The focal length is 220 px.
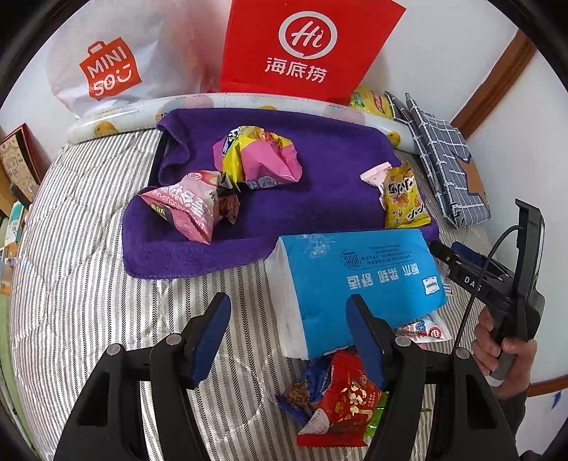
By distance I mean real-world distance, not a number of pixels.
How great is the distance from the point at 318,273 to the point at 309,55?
0.31 meters

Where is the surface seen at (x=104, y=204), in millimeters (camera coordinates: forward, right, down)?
(180, -208, -42)

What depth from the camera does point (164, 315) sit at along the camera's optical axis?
6.07 inches

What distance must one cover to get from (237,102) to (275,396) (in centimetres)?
33.8

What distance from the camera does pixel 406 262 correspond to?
168 millimetres

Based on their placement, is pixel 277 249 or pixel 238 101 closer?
pixel 277 249

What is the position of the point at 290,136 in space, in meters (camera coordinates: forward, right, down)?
(0.290, 0.002, -0.151)

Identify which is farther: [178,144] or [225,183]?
[178,144]

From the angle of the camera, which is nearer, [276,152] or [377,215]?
[276,152]

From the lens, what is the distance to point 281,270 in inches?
6.09

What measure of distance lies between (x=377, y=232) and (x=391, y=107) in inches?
16.18

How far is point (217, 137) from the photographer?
25.6cm

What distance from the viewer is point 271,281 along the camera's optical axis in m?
0.18

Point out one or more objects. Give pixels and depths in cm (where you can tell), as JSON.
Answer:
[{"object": "white Miniso bag", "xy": [106, 67]}, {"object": "yellow-pink packet", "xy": [258, 156], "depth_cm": 18.2}, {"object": "blue tissue pack", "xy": [359, 277], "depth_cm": 14.8}, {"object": "purple towel", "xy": [329, 170], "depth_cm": 28.0}, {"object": "red snack packet", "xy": [340, 396], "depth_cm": 10.6}, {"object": "pink packet", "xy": [185, 209], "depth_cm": 14.4}]

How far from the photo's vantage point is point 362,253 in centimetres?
15.9

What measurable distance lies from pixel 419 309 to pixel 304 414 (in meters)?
0.12

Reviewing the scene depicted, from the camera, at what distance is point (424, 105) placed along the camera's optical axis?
0.44 metres

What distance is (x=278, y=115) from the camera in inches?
10.79
